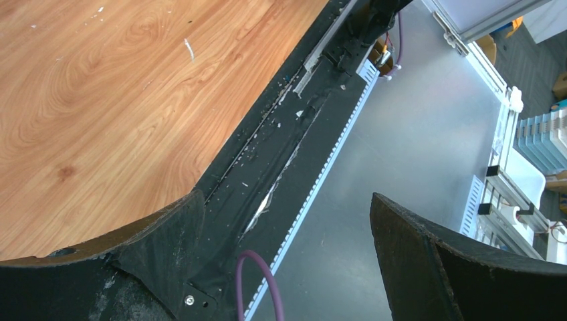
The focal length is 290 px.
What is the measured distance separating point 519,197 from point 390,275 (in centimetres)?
77.8

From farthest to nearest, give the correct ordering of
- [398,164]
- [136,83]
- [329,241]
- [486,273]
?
[398,164]
[329,241]
[136,83]
[486,273]

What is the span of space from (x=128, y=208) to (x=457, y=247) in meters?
0.33

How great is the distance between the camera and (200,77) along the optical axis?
387 millimetres

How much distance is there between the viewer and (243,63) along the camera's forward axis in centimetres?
42.3

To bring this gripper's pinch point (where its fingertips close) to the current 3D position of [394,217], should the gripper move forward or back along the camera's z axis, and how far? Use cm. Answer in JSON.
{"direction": "back", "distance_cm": 3.5}

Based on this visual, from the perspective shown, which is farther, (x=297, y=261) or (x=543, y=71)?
(x=543, y=71)

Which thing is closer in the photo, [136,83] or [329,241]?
[136,83]

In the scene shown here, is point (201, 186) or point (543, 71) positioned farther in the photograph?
point (543, 71)

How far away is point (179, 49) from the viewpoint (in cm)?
37.9

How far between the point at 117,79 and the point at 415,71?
567 millimetres

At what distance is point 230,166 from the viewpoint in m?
0.39

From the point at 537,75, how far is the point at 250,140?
390.7 cm

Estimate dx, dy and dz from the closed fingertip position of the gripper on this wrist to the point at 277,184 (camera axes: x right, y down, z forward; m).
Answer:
(-0.015, 0.013, 0.262)

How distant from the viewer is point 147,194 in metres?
0.33

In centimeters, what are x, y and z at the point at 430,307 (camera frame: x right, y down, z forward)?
(4.2, 4.3, 8.5)

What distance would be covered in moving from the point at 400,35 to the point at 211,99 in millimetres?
449

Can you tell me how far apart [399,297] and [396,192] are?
0.45 metres

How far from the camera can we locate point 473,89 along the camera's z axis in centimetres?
73.4

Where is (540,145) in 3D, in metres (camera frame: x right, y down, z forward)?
(1.404, -0.099, 1.592)

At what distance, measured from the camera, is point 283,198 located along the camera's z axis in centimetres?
41.3

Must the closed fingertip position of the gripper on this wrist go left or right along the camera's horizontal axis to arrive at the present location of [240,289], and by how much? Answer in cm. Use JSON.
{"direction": "left", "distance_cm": 5.4}

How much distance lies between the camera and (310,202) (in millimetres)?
434

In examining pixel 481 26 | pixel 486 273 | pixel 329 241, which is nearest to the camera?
pixel 486 273

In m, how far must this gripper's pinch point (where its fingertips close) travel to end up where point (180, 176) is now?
0.24

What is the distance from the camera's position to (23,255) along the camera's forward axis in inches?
10.69

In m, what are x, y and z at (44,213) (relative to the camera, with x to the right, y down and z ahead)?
(-0.243, 0.050, 0.284)
